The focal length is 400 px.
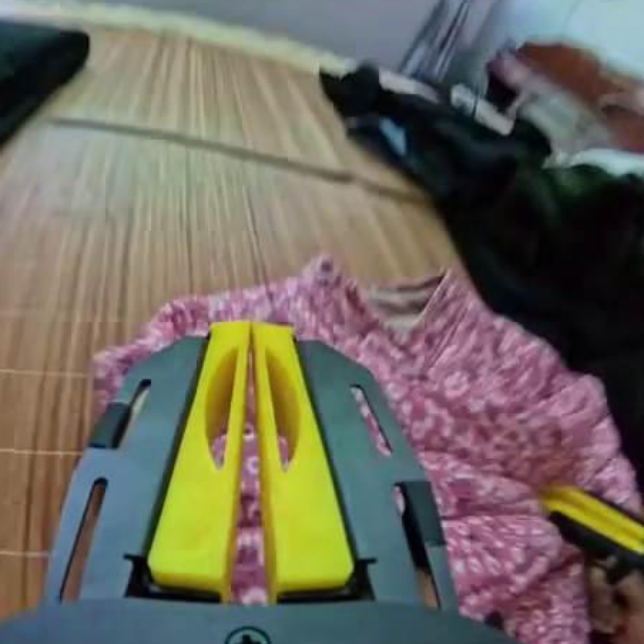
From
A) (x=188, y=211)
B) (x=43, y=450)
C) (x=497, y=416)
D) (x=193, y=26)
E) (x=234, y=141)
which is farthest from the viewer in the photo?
(x=193, y=26)

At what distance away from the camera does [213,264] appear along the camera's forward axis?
0.41 m

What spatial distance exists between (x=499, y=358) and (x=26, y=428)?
49.7cm

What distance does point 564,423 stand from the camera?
36.6 cm

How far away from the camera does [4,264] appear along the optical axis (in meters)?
0.29

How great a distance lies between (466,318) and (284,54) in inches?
42.09

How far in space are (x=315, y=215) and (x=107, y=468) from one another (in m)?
0.52

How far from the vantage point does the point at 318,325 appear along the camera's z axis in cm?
37.7

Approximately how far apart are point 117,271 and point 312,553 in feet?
1.18

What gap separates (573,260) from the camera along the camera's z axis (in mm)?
638

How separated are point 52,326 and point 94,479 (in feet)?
0.93

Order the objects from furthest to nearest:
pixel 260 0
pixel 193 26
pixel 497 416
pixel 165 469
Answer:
1. pixel 260 0
2. pixel 193 26
3. pixel 497 416
4. pixel 165 469

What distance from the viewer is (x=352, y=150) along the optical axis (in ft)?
2.52

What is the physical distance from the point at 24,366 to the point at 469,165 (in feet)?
2.59

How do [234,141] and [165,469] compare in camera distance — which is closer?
[165,469]

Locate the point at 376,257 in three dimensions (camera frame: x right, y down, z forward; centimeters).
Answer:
(7.8, -9.0, 56.0)

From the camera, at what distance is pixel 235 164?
55.5 cm

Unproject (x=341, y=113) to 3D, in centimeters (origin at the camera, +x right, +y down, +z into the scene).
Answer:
(6.0, -49.1, 88.6)

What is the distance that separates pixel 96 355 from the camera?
29.0cm

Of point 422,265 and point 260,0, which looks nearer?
point 422,265

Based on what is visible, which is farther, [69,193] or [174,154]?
[174,154]

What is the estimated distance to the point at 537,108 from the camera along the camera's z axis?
1.57 meters

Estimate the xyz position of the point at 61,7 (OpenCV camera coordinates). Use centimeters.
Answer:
(-71.4, -95.7, 80.4)
